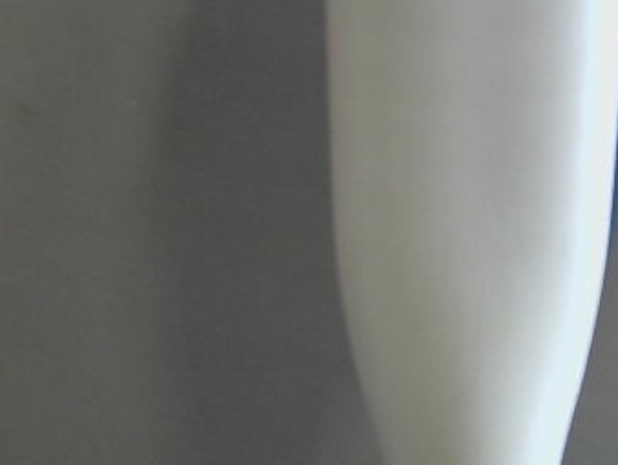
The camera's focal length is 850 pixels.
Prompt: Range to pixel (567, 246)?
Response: about 11.8 centimeters

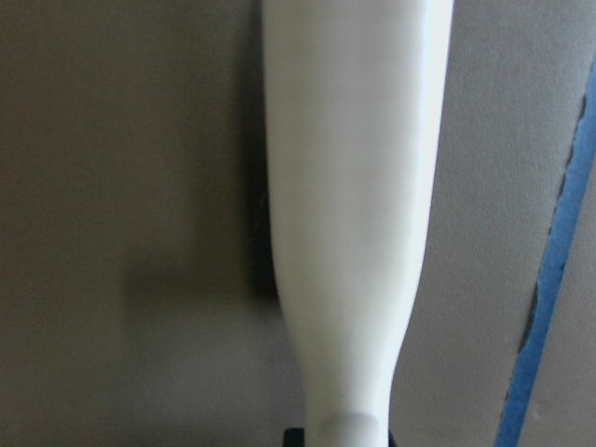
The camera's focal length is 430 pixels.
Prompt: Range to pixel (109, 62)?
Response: about 14.4 centimeters

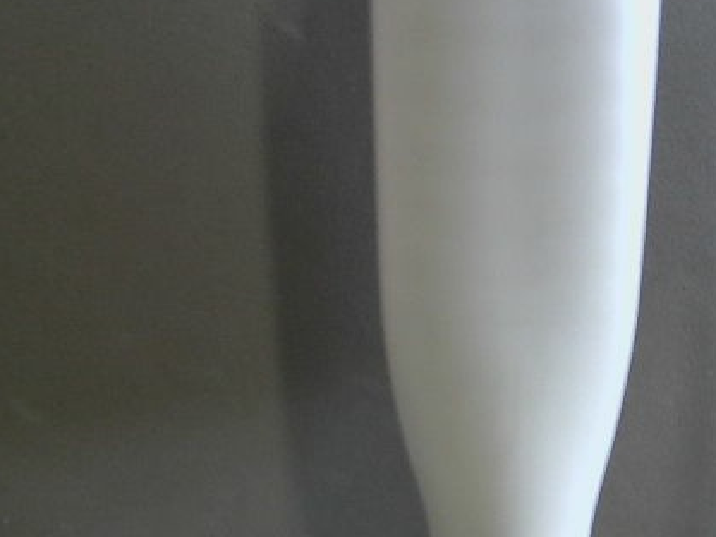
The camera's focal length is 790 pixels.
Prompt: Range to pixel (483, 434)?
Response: about 11.6 centimeters

